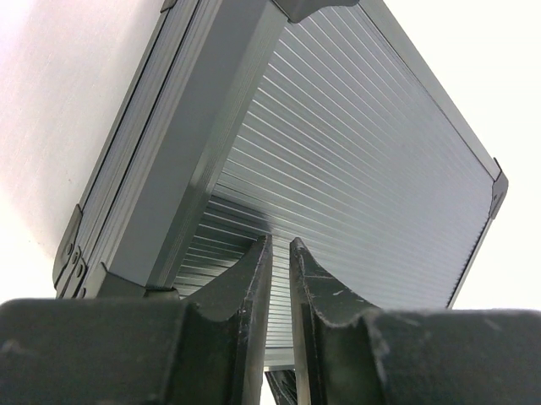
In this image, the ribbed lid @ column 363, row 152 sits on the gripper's right.
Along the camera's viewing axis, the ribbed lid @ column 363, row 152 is 18.1 cm out.
